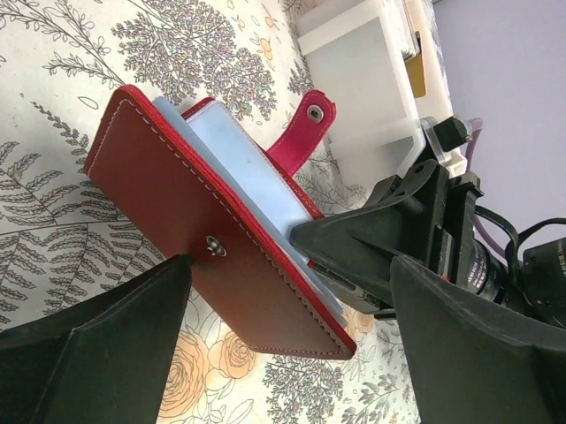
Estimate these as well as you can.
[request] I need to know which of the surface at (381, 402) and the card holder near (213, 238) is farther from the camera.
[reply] the surface at (381, 402)
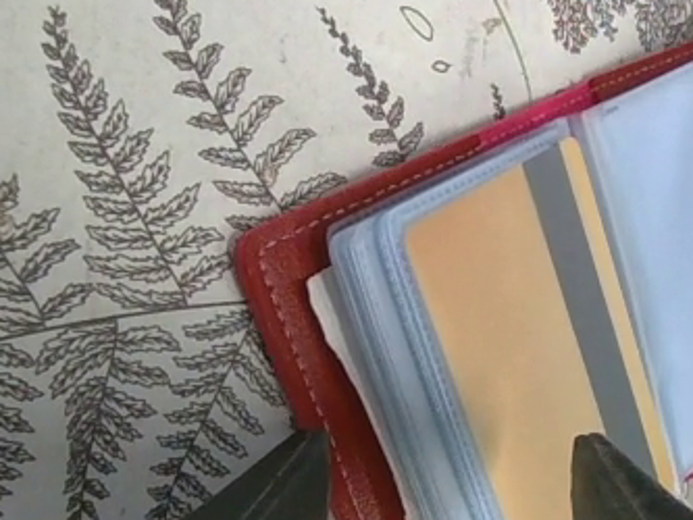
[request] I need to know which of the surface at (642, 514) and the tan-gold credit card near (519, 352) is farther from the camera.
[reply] the tan-gold credit card near (519, 352)
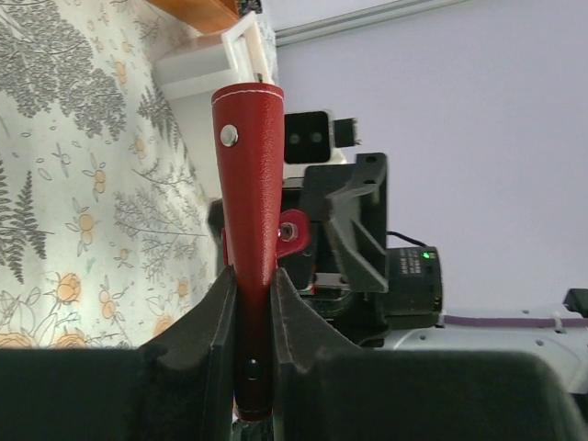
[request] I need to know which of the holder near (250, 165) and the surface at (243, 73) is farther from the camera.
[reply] the surface at (243, 73)
